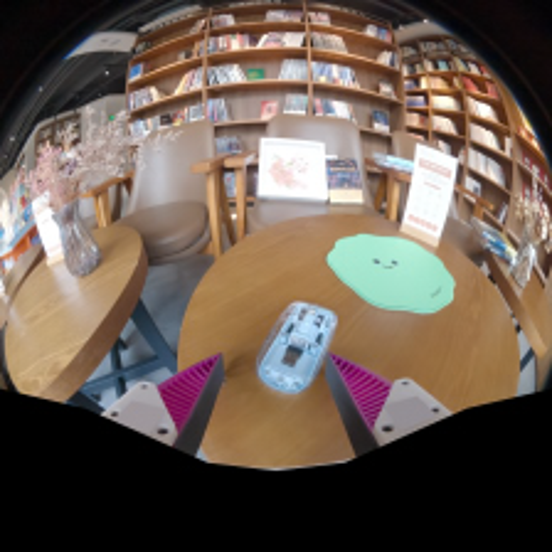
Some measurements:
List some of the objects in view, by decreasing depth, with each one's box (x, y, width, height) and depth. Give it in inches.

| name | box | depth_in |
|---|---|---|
| book | [261, 101, 17, 20] | 61.0 |
| book | [372, 108, 17, 25] | 56.1 |
| brown leather chair | [86, 121, 148, 143] | 34.2 |
| brown leather chair | [224, 113, 153, 126] | 33.4 |
| white sign card | [256, 138, 72, 64] | 33.3 |
| book | [325, 158, 37, 47] | 33.3 |
| white sign card | [402, 145, 56, 101] | 14.3 |
| green mouse pad | [328, 234, 128, 79] | 12.6 |

